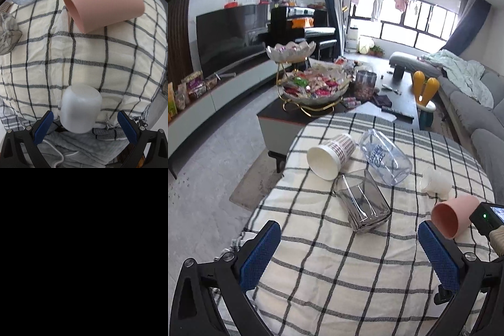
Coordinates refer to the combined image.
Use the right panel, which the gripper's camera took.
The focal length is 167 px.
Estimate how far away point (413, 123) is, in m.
0.682
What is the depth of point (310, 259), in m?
0.234
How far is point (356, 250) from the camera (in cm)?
25.4
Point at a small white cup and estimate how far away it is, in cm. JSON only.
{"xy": [434, 182], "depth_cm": 31.5}
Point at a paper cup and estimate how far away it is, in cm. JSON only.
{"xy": [331, 159], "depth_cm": 28.9}
